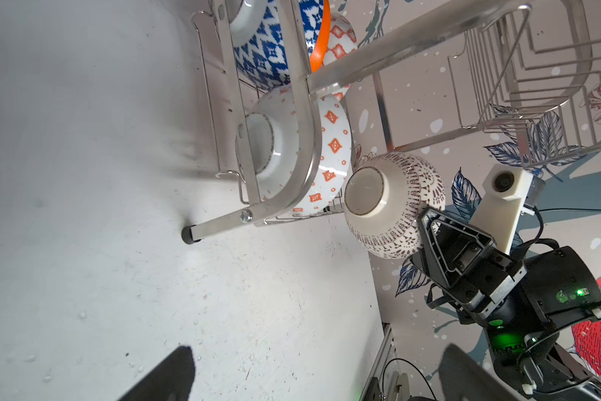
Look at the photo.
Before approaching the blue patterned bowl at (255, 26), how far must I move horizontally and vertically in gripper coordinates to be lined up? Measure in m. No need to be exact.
You'd move 0.05 metres to the left and 0.12 metres up.
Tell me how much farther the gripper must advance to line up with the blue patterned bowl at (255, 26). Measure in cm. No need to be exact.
It's 19 centimetres.
